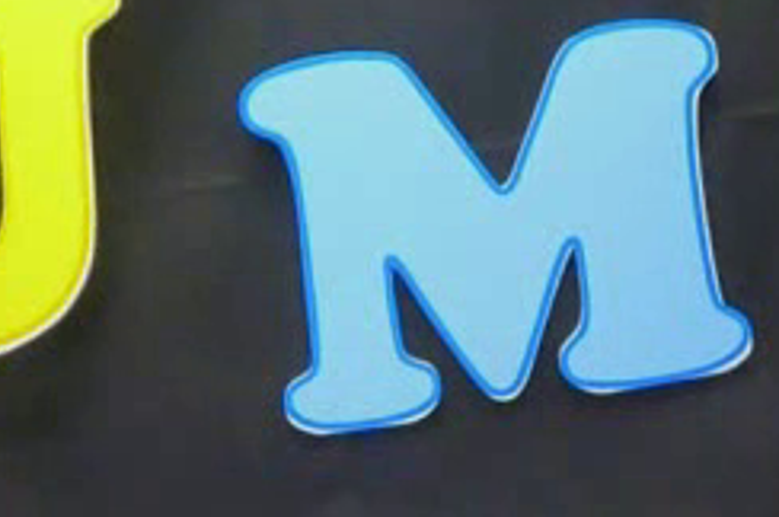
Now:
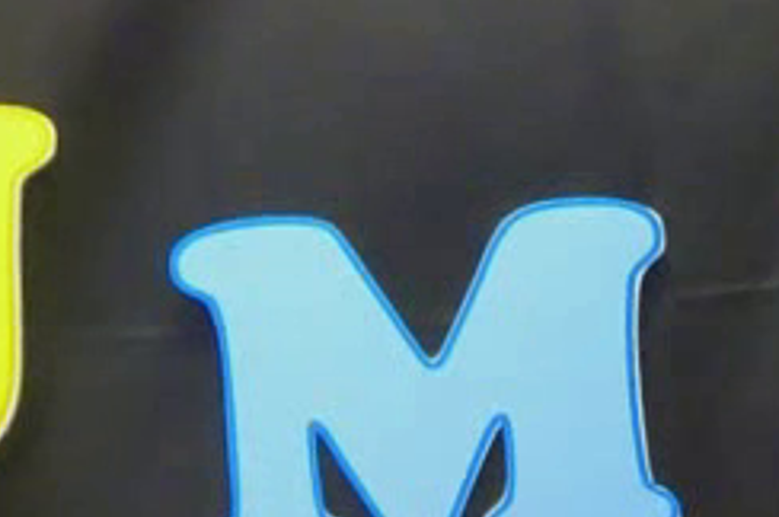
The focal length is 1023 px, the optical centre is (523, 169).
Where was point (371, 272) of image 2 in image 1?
[439, 102]
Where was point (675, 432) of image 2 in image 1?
[741, 251]
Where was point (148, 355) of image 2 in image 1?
[221, 203]
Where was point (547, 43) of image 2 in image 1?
out of view
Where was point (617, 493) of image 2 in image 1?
[690, 316]
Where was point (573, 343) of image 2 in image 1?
[638, 165]
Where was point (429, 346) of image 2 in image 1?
[499, 172]
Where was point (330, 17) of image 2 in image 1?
out of view
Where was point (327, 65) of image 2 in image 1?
out of view
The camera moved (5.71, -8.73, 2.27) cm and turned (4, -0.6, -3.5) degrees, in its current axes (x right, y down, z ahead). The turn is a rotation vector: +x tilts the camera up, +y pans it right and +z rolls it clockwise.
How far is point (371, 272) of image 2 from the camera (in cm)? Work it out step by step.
In image 1: (439, 102)
Lens distortion: too large to triangulate
Depth by eye ~ 71.9 cm
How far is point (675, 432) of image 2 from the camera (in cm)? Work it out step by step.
In image 1: (741, 251)
Lens distortion: too large to triangulate
Depth by eye ~ 73.0 cm
